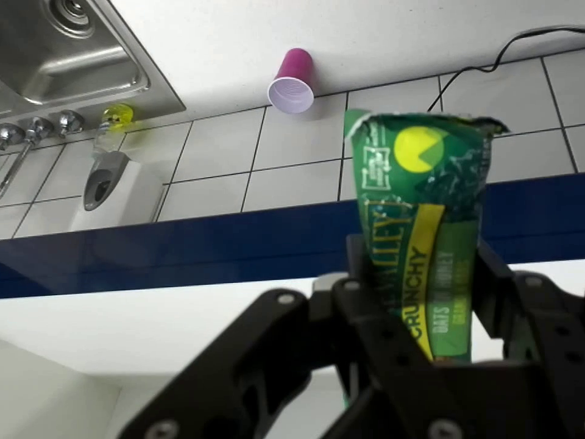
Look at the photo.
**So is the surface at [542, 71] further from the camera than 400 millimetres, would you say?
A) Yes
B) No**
A

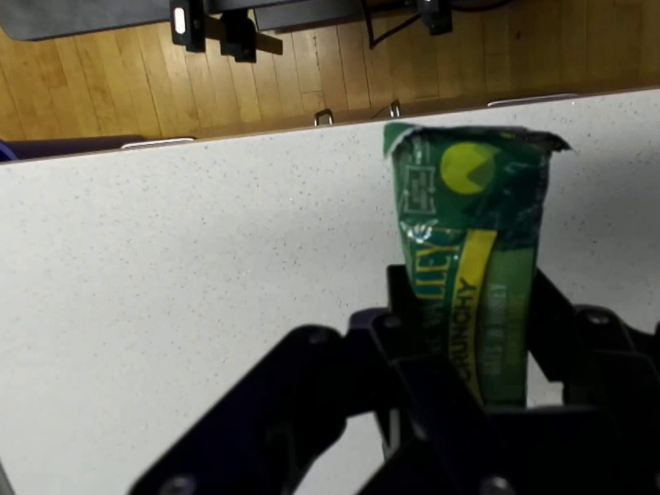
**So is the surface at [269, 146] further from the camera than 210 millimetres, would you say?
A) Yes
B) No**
A

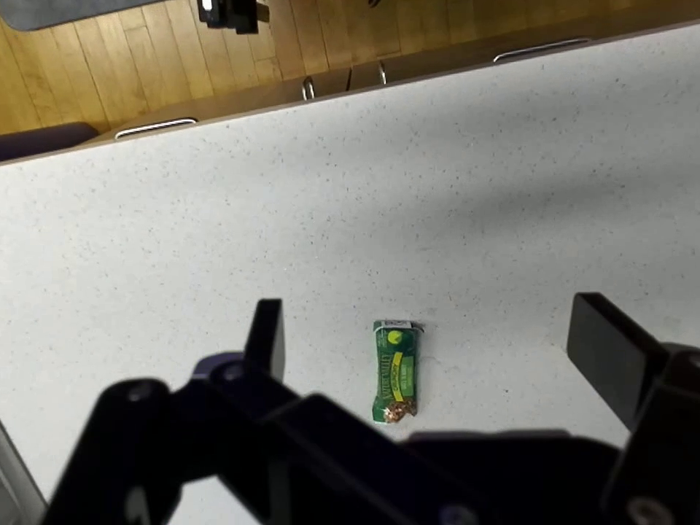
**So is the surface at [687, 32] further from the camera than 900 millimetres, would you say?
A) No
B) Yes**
A

